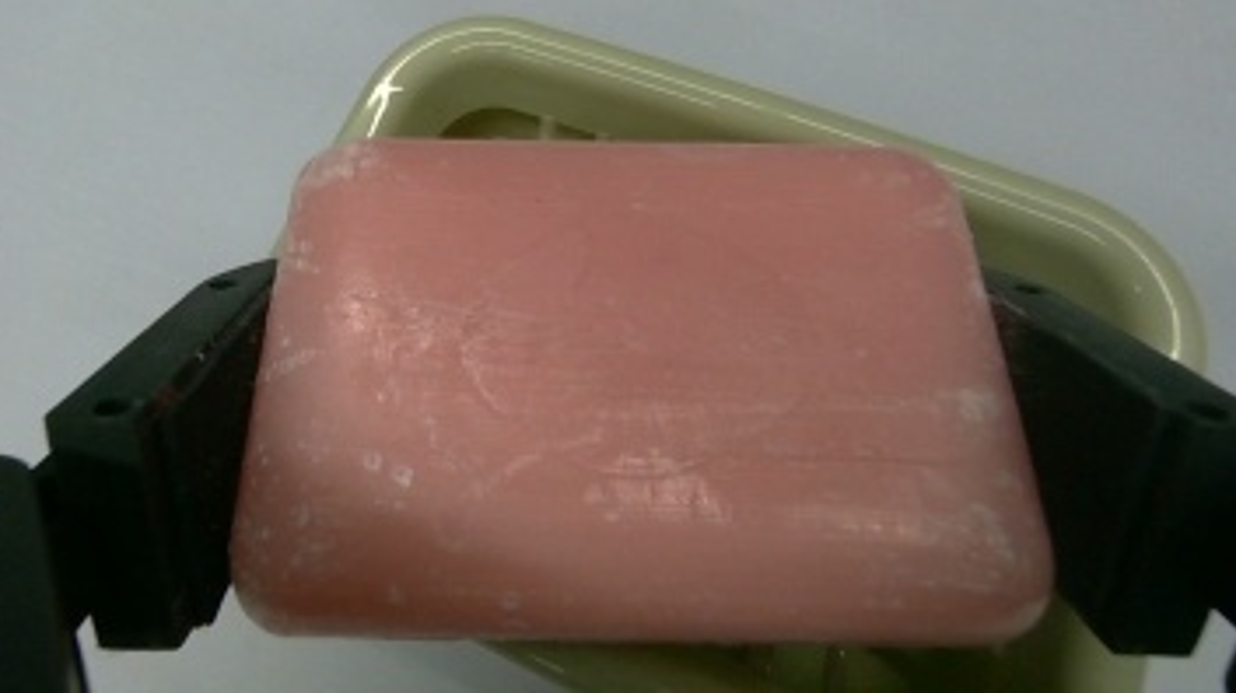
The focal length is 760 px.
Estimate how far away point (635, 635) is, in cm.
6.4
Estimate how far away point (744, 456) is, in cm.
6.7
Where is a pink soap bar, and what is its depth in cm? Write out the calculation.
Position in the image: (635, 421)
Endpoints: (259, 386), (1008, 396)
Size in pixels = sqrt((1008 - 259)^2 + (396 - 386)^2) = 749 px
Actual size: about 7.1 cm
Distance from the camera = focal length * actual size / size in pixels = 760 * 7.1 / 749 = 7.2 cm
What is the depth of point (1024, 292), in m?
0.08
